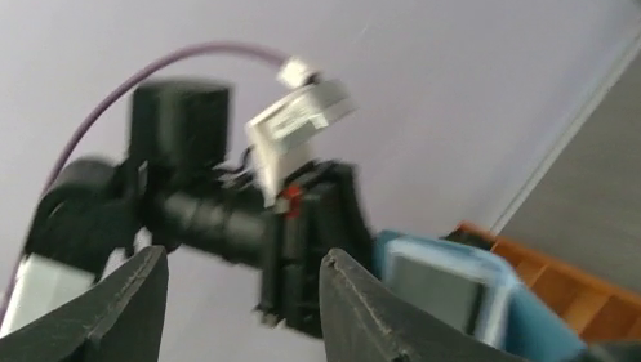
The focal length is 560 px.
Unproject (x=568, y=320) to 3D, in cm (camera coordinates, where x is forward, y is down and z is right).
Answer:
(61.2, 14.5, 25.5)

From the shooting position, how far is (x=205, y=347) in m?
0.790

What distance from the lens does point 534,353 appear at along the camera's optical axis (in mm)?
282

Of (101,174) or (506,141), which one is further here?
(506,141)

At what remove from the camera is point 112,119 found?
2.217 feet

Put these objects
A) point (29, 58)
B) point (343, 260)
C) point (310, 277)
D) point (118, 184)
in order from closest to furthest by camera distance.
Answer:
point (343, 260)
point (310, 277)
point (118, 184)
point (29, 58)

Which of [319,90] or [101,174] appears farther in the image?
[101,174]

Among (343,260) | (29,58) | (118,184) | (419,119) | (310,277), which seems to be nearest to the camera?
(343,260)

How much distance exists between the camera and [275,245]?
339mm

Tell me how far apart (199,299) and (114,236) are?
16.85 inches

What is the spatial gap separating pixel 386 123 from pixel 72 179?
515 mm

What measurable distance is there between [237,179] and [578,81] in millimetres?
683

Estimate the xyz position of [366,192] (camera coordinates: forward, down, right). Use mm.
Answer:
(817, 17, 64)

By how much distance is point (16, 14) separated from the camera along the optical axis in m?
0.622

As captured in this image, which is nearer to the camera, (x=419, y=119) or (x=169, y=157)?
(x=169, y=157)

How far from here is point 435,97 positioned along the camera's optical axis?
32.20 inches

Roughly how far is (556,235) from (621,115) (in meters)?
0.176

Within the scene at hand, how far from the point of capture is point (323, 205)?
33.4 centimetres

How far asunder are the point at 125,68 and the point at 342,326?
25.18 inches

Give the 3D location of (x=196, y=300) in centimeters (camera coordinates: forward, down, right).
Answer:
(77.1, 16.9, -17.6)

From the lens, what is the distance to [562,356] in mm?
261

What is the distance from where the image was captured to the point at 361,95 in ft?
2.568

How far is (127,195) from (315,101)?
15.1 centimetres
